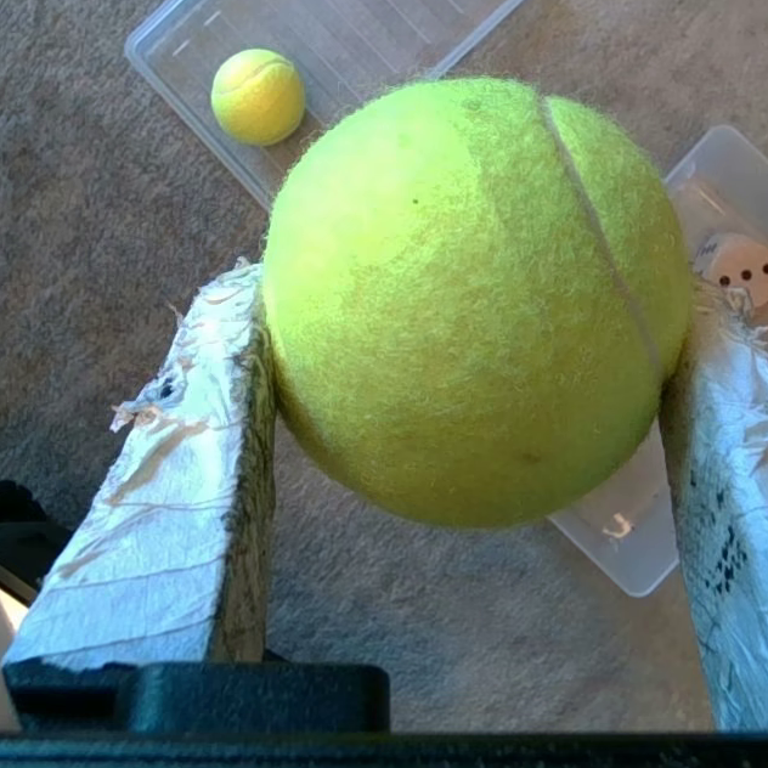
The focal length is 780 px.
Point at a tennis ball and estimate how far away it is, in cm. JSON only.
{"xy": [258, 89], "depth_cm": 52.4}
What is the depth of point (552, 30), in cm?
57.6
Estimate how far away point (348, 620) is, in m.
0.587
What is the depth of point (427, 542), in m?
0.580
